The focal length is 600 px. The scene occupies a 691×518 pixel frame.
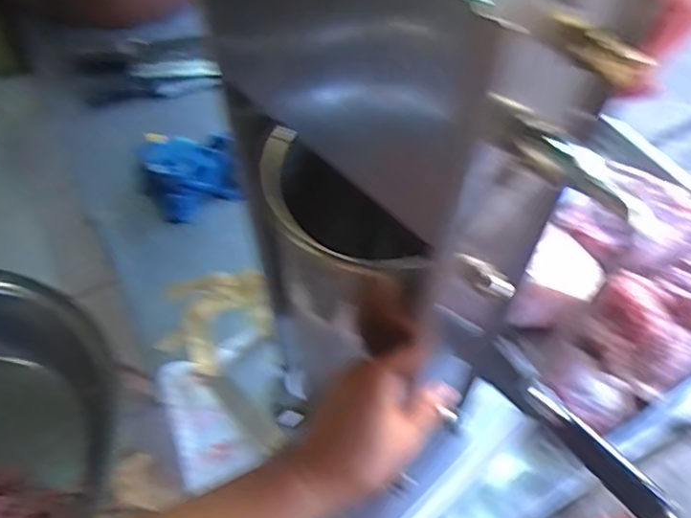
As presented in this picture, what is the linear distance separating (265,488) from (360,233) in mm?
208

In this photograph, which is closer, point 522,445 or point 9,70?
point 522,445

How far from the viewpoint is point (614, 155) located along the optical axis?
84.5 centimetres

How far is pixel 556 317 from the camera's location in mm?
722

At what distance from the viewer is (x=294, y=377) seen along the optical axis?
2.354ft

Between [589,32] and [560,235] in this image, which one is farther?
[560,235]

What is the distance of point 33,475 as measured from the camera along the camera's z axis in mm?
955

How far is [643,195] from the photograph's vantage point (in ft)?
2.700

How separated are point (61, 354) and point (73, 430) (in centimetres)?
13.4

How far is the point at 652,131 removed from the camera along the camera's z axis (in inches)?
80.74

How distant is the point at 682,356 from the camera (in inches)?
28.04

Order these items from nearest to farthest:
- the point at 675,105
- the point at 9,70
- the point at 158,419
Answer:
the point at 158,419, the point at 9,70, the point at 675,105

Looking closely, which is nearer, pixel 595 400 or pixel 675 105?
pixel 595 400

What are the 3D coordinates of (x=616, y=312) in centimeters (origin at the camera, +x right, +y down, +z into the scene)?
(31.3, 6.2, 69.6)

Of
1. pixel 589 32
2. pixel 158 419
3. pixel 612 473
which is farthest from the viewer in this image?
pixel 158 419

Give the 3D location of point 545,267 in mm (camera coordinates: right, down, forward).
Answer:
(359, 16, 1082)

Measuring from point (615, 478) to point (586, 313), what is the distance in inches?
14.43

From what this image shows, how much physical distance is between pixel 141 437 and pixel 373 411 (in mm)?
1085

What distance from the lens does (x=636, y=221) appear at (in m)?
0.779

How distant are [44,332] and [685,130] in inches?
79.06

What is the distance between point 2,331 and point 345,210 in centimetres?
82.9

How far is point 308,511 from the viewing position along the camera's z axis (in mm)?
380

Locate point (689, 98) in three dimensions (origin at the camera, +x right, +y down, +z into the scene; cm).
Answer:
(115.9, -54.1, 204.2)
